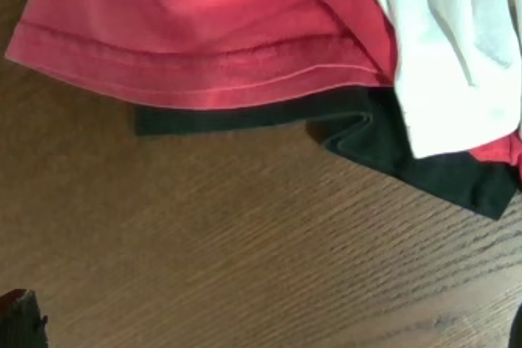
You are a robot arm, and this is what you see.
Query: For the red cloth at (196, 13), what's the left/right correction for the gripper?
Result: Relative to the jaws, the side-to-side position of the red cloth at (196, 13) is 3.2 centimeters to the left.
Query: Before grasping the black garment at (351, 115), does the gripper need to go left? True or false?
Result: False
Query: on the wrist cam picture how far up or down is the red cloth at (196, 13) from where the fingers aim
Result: In end-effector coordinates, the vertical delta from the gripper's pointing axis to the red cloth at (196, 13) is 3.3 centimeters up.
